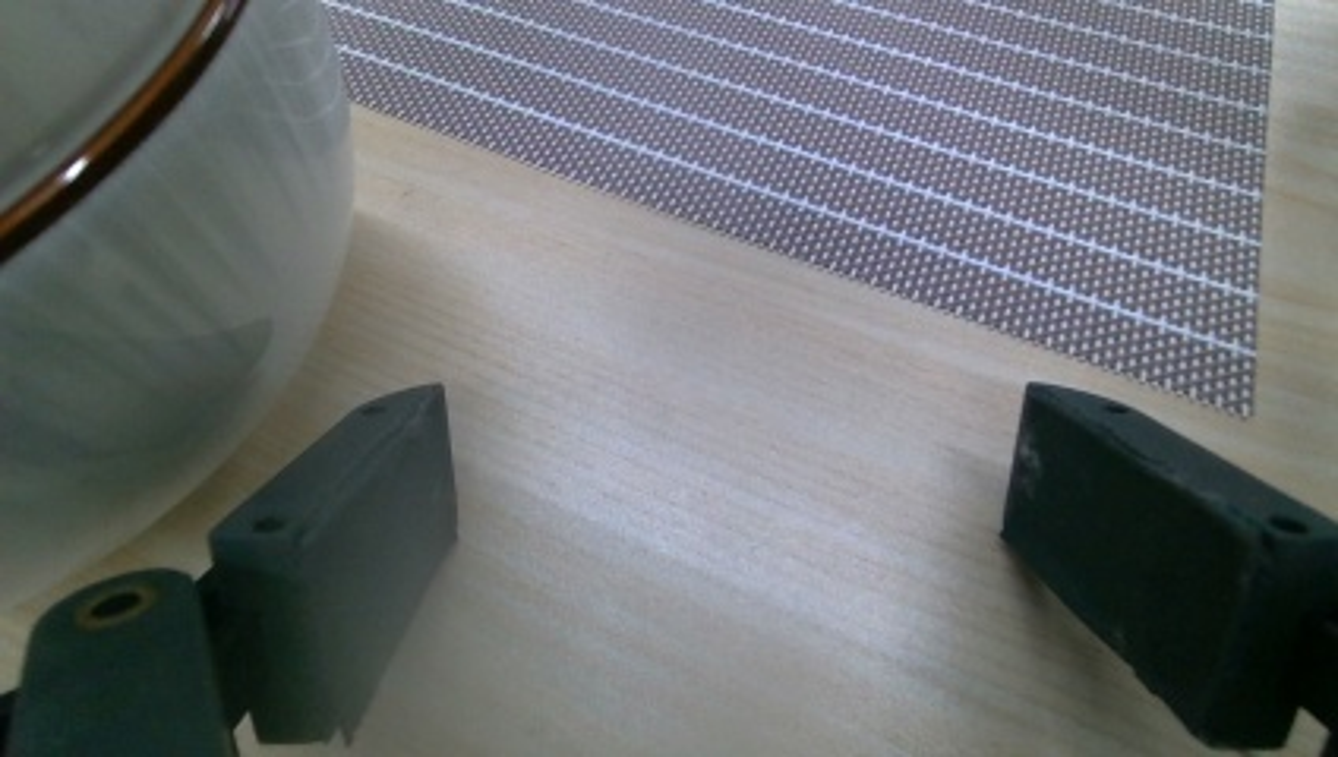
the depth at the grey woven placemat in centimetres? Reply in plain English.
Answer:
The depth is 13.5 centimeters.
